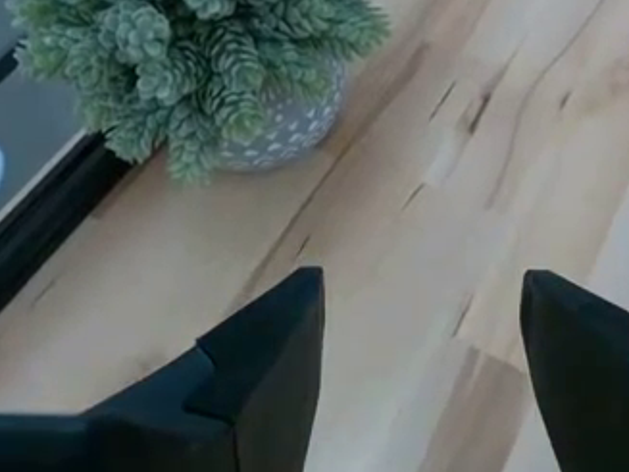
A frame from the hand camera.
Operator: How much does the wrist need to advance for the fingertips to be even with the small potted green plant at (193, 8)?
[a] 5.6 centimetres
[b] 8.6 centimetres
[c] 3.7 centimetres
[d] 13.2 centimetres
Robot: d
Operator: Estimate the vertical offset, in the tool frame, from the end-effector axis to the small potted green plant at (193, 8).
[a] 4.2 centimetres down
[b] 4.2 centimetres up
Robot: b
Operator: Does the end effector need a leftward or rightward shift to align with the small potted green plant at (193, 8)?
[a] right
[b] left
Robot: b
